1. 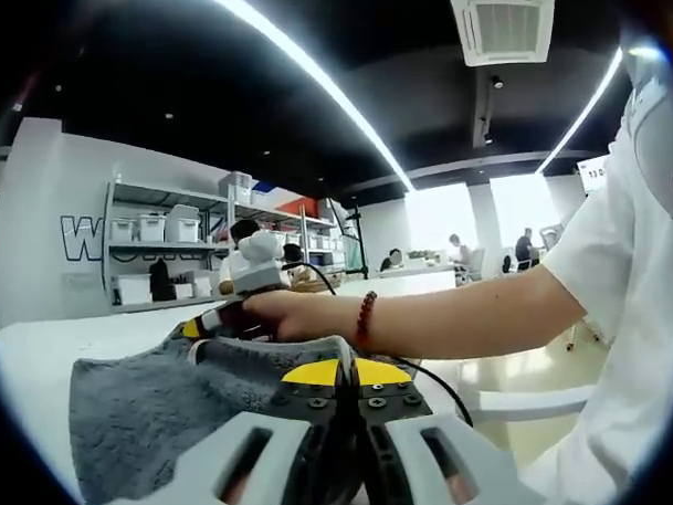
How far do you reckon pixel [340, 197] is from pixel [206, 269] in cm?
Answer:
Around 375 cm.
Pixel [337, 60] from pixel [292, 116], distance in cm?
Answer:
Around 101 cm.
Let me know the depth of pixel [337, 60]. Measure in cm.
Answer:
Around 190 cm.
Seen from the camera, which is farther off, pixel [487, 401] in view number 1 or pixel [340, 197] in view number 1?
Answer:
Pixel [340, 197] in view number 1.
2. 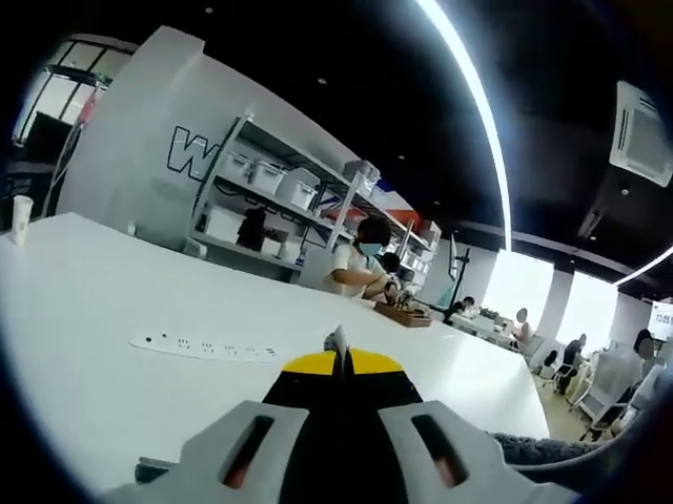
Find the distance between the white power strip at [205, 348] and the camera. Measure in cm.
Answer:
Around 28 cm.
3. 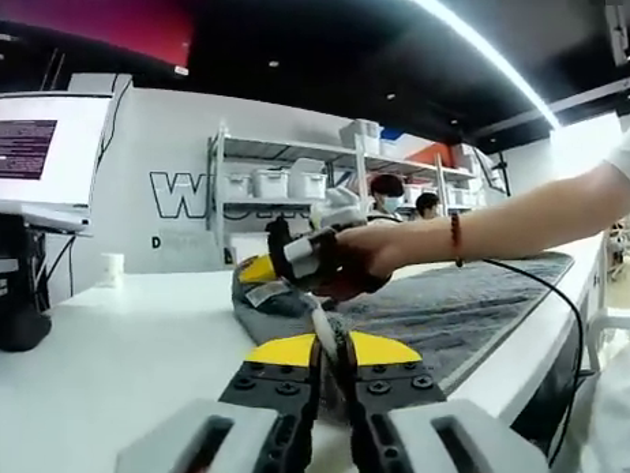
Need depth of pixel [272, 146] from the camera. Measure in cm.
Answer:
Around 268 cm.
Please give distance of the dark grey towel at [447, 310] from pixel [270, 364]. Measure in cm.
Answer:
Around 26 cm.
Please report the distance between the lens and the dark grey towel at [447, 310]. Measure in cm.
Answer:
Around 29 cm.
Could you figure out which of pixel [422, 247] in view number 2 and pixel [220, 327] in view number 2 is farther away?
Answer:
Pixel [422, 247] in view number 2.
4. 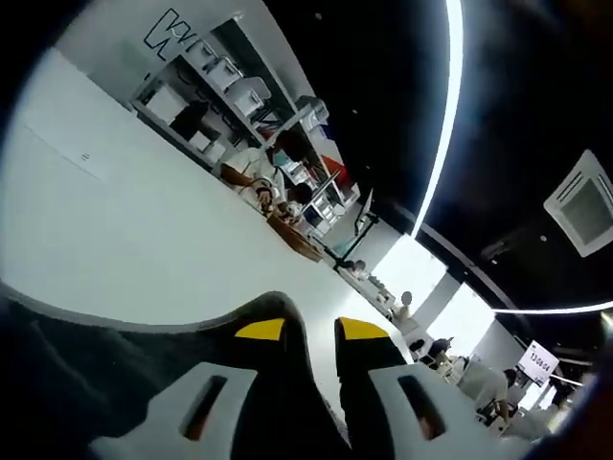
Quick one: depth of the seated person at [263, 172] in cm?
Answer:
Around 138 cm.
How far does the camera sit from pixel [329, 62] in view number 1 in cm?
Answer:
Around 191 cm.
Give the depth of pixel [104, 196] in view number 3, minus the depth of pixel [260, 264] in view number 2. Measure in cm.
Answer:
-67 cm.
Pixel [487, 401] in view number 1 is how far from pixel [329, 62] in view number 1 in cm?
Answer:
Around 284 cm.
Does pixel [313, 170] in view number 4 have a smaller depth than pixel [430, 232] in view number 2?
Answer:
Yes.
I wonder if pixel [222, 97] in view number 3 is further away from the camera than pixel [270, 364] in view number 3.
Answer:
Yes.
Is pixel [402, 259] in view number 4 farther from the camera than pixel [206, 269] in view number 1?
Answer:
Yes.
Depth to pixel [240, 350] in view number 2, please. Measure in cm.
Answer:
Around 33 cm.
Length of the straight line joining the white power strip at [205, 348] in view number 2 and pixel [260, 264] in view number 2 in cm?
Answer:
Around 258 cm.
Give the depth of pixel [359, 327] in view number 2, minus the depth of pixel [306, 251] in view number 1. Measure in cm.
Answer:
-294 cm.
